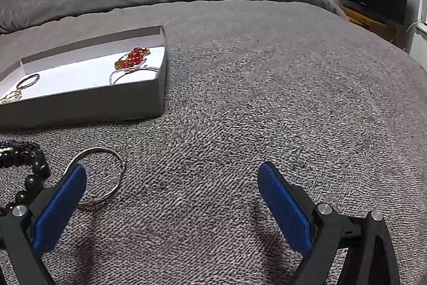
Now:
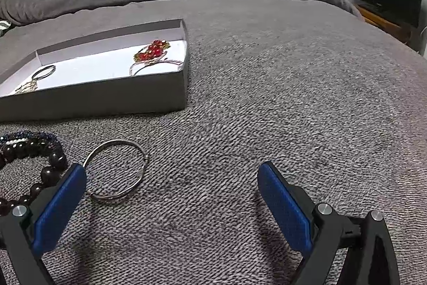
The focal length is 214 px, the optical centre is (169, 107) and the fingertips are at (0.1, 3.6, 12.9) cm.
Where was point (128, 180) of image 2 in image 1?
[107, 186]
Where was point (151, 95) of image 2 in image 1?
[128, 103]
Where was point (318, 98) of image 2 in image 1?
[296, 101]
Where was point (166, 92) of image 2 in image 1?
[143, 100]
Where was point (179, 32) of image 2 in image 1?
[159, 38]
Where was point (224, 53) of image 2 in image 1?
[203, 58]
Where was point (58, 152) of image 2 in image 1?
[41, 161]
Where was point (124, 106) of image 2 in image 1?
[103, 114]
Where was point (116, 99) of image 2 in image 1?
[95, 108]
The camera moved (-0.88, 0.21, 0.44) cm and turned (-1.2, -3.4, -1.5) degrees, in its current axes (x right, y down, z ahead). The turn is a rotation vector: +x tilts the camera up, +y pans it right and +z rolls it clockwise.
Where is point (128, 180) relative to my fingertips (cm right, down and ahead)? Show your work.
In image 1: (107, 186)
Lens distortion: small
Without the rotation = (107, 186) rotated by (1.2, 3.4, 1.5) degrees = (119, 178)
Disparity in x = 119 - 128 = -9 px, too small to triangulate
Depth ~ 13.2 cm
Right of the camera ~ -2.7 cm
Down from the camera ~ 4.7 cm
Offset = (right, down, depth) - fingertips = (-2.7, 4.7, 13.2) - (0.1, 3.6, 12.9) = (-2.8, 1.1, 0.3) cm
Is that point where the fingertips would close? maybe
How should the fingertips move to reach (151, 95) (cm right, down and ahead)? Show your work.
In image 1: (128, 103)
Lens distortion: small
Without the rotation = (128, 103) rotated by (1.2, 3.4, 1.5) degrees = (141, 98)
Disparity in x = 141 - 151 = -10 px
Pixels from centre = 141 - 169 = -28 px
Depth = (focal length * move right - pixels from centre * move ahead) / disparity = (214 * (-0.88) - (-28) * 0.44) / (-10) = (-188.32 - (-12.32)) / (-10) = -176 / (-10) = 17.6 cm
Right of the camera = (x - centre x) * depth / focal length = (151 - 169) * 17.6 / 214 = -1.5 cm
Down from the camera = (y - centre y) * depth / focal length = (95 - 107) * 17.6 / 214 = -1.0 cm
Offset = (right, down, depth) - fingertips = (-1.5, -1.0, 17.6) - (0.1, 3.6, 12.9) = (-1.6, -4.6, 4.7) cm
Is that point where the fingertips would close? no
